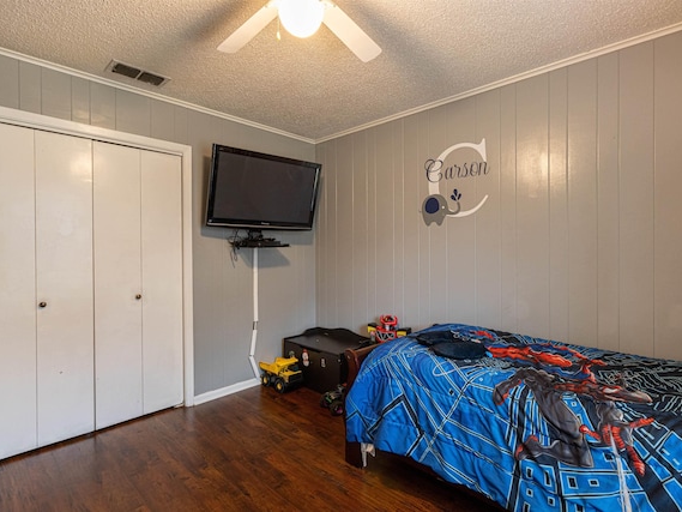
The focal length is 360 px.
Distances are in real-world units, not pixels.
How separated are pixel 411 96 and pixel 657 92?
1.49m

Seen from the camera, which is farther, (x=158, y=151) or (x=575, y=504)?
(x=158, y=151)

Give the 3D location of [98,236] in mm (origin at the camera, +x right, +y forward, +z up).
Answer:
(-1724, 2575, 135)

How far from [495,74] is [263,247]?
7.58 feet

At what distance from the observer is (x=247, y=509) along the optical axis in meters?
1.82

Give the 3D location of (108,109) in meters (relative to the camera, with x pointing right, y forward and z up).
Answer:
(-1.66, 2.58, 1.04)

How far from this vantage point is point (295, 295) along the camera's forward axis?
3825 mm

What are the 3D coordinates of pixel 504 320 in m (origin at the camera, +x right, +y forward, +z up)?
(1.17, 2.62, -0.47)

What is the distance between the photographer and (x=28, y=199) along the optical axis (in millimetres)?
2294

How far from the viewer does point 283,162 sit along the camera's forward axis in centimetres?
329

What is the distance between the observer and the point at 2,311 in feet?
7.30

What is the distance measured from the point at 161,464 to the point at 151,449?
0.23 m

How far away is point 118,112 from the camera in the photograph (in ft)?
8.62

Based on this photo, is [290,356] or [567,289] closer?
[567,289]

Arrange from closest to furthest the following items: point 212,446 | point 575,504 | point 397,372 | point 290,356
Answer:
point 575,504, point 397,372, point 212,446, point 290,356

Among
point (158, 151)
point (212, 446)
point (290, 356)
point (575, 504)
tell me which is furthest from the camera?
point (290, 356)

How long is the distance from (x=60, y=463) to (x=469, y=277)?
9.75ft

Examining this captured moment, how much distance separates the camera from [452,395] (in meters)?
1.78

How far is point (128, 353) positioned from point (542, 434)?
2.73m

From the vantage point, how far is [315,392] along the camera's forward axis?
3.30m

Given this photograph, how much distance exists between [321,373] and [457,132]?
2321mm

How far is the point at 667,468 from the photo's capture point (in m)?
1.23

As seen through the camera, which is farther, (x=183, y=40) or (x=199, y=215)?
(x=199, y=215)
